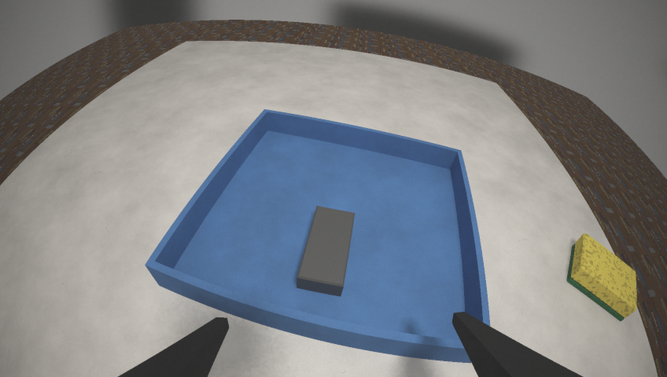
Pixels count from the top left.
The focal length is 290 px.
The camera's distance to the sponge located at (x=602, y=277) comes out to 18.1 cm.
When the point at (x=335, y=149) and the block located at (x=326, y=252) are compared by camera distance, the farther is the point at (x=335, y=149).
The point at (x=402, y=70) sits 55.1 cm from the camera.
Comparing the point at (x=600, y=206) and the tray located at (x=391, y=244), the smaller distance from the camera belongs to the tray located at (x=391, y=244).
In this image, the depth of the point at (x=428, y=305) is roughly 18.6 cm.
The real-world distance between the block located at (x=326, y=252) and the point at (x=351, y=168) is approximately 11.6 cm.
